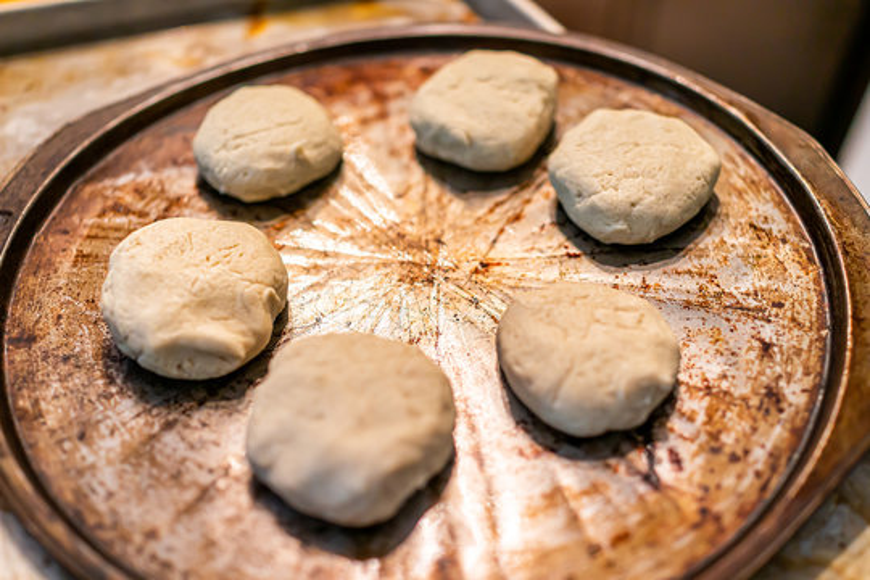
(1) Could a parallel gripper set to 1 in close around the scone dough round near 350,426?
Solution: no
